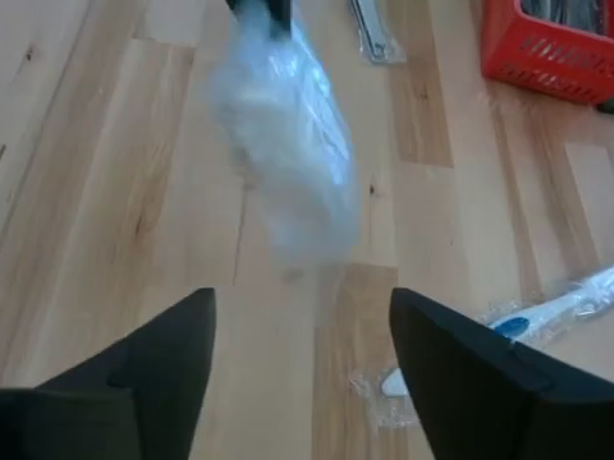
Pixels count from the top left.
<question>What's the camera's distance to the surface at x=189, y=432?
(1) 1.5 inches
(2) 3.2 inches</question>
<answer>2</answer>
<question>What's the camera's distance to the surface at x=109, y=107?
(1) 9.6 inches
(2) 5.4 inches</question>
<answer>1</answer>
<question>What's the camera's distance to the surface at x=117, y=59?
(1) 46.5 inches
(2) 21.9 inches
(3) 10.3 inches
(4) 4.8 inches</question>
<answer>3</answer>
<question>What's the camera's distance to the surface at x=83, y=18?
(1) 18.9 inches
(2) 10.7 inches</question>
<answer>2</answer>
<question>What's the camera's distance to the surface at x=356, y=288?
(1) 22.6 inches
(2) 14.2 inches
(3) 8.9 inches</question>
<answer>3</answer>
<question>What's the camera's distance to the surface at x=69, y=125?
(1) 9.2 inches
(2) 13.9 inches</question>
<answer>1</answer>
